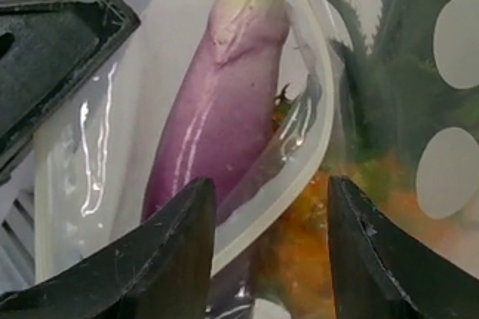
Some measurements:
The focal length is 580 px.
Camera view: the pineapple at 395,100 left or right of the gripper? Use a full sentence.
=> Relative to my fingers, the pineapple at 395,100 is on my right.
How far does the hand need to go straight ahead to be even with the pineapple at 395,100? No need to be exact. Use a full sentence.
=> The approach depth from the fingertips to the pineapple at 395,100 is about 39 mm.
